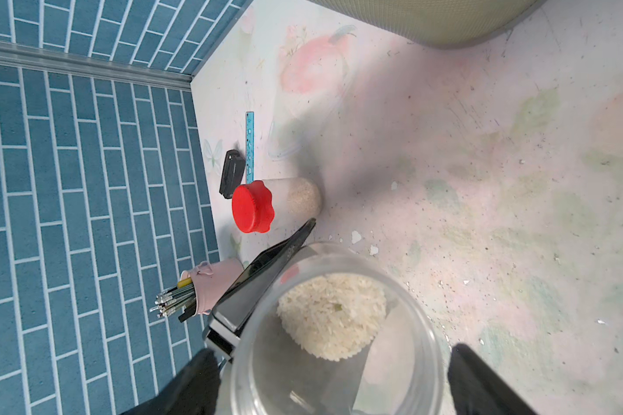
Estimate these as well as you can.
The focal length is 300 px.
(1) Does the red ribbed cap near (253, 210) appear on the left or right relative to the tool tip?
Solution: For the red ribbed cap near (253, 210), it's left.
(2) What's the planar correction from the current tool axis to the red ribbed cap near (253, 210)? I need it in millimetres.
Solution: You'd move 102 mm left and 116 mm down.
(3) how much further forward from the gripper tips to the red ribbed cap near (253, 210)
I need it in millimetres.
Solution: The red ribbed cap near (253, 210): 286 mm.
